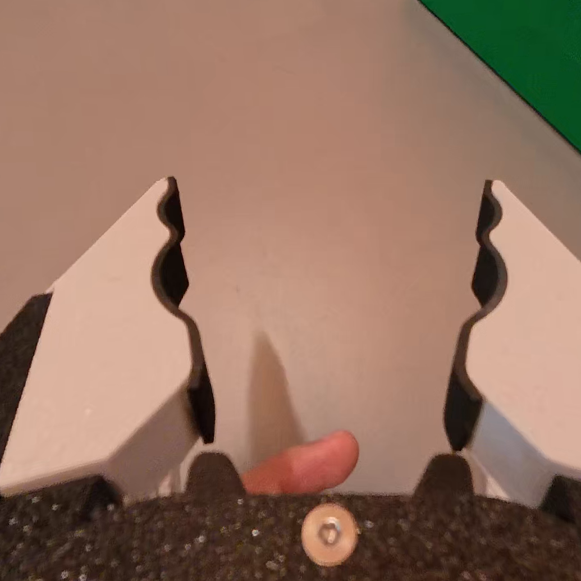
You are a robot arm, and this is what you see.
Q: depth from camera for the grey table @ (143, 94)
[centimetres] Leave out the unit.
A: 29.3
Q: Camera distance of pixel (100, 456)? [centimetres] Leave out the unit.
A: 6.8
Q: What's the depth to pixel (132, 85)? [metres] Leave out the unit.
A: 0.297
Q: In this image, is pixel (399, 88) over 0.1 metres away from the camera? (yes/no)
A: Yes.
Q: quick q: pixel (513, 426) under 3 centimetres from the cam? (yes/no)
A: No.
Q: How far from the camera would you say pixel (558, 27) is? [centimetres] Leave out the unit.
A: 20.1
